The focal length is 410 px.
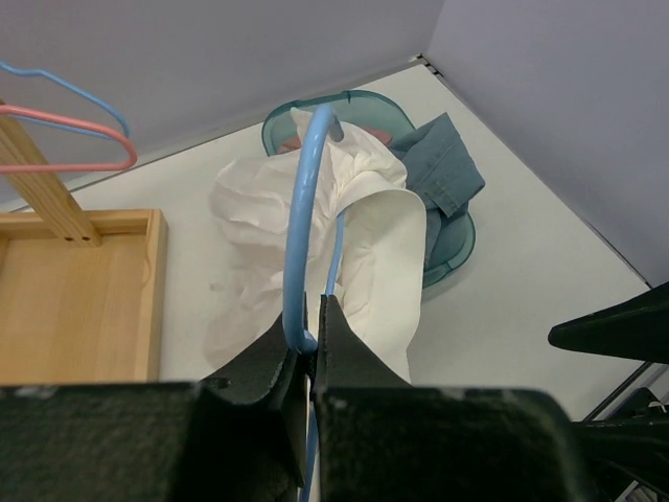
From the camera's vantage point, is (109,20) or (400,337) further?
(109,20)

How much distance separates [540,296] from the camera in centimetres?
66.6

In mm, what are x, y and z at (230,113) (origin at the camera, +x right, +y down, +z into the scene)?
(-187, -261, 752)

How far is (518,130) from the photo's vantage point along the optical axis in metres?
0.839

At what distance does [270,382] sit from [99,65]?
2.083 ft

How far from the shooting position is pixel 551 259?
0.703m

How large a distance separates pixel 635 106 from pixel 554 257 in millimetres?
265

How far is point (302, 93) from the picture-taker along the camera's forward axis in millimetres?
820

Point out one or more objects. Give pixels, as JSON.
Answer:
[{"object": "blue wire hanger", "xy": [304, 199]}]

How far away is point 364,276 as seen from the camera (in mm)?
269

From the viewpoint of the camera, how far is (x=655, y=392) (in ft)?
1.998

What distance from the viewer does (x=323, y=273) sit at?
0.827ft

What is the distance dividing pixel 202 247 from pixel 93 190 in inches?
8.22

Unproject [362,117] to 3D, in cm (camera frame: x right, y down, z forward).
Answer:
(5.3, -24.5, 73.0)

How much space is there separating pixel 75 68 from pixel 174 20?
5.74 inches

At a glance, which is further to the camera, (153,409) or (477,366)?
(477,366)

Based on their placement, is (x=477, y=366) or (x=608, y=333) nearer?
(x=608, y=333)

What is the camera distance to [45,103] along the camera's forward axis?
1.815 feet
